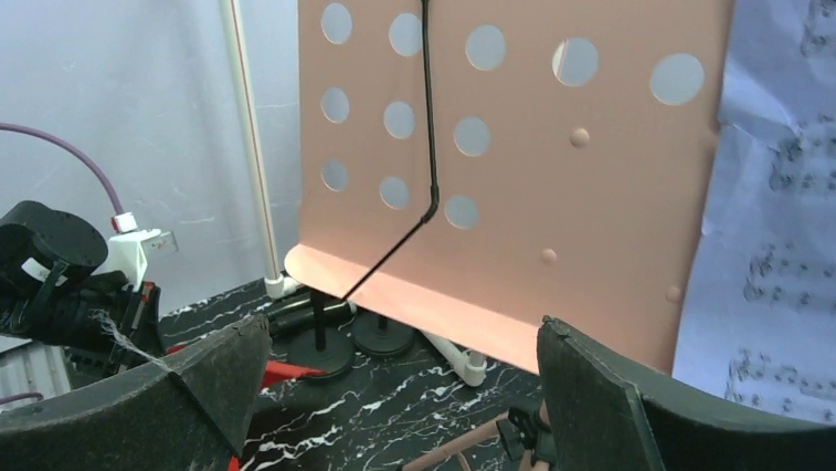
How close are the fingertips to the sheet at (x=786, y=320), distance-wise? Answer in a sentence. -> From the end effector fingertips to the sheet at (x=786, y=320) it is 18.2 centimetres.
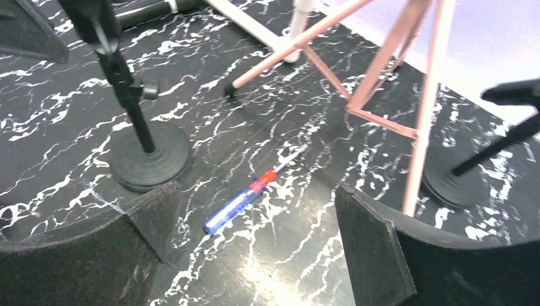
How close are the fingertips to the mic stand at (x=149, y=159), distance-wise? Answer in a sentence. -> From the end effector fingertips to the mic stand at (x=149, y=159) it is 29.5 centimetres.
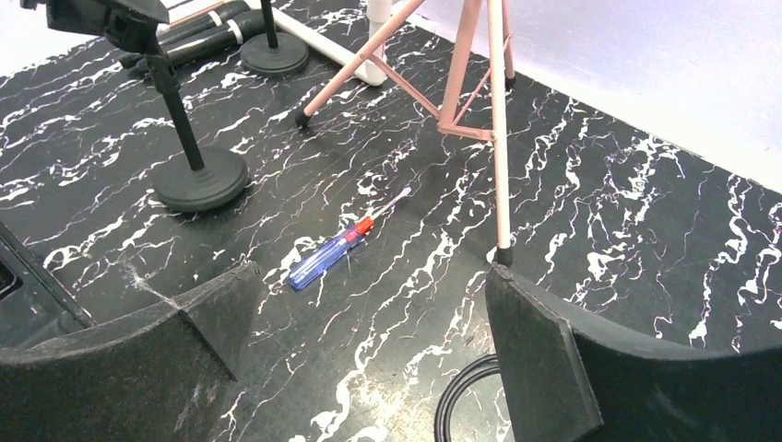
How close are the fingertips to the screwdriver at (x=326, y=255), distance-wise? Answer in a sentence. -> From the end effector fingertips to the screwdriver at (x=326, y=255) it is 31.1 centimetres.
